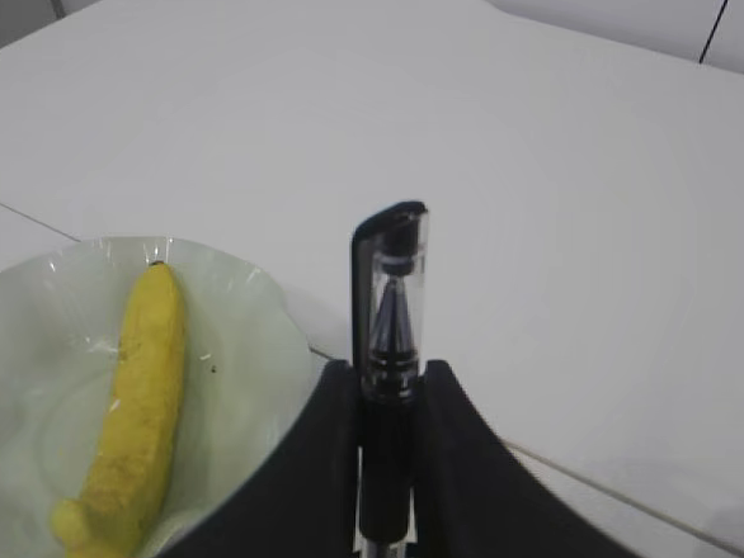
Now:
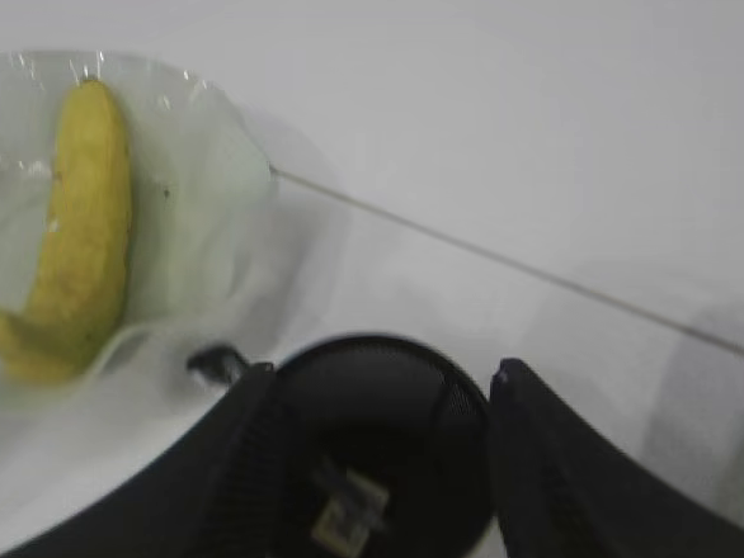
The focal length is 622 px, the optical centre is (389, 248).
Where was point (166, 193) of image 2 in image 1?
[214, 371]
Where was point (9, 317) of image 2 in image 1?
[85, 507]
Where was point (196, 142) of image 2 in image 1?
[246, 325]
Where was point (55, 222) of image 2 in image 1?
[116, 401]
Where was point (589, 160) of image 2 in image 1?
[603, 353]
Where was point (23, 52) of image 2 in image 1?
[103, 237]
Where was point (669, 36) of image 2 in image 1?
[671, 236]
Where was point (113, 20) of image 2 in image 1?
[176, 203]
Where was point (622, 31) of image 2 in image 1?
[628, 229]
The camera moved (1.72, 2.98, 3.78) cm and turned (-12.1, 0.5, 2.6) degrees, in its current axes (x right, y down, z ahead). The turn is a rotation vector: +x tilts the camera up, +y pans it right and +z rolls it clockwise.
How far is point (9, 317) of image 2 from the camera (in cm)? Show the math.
Match in image 1: (85, 507)
Lens distortion: small
Without the rotation = (85, 507) rotated by (12.1, -0.5, -2.6) degrees = (106, 377)
Disparity in x = 106 - 9 = 97 px
Pixels from centre = 106 - 389 = -283 px
Depth = (focal length × move right - pixels from centre × move ahead) / disparity = (622 × 1.72 - (-283) × 3.78) / 97 = (1069.84 - (-1069.74)) / 97 = 2139.58 / 97 = 22.1 cm
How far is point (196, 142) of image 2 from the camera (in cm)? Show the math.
Match in image 1: (246, 325)
Lens distortion: small
Without the rotation = (246, 325) rotated by (12.1, -0.5, -2.6) degrees = (242, 200)
Disparity in y = 200 - 142 = 58 px
Pixels from centre = 200 - 248 = -48 px
Depth = (focal length × move down - pixels from centre × move ahead) / disparity = (622 × 2.98 - (-48) × 3.78) / 58 = (1853.56 - (-181.44)) / 58 = 2035 / 58 = 35.1 cm
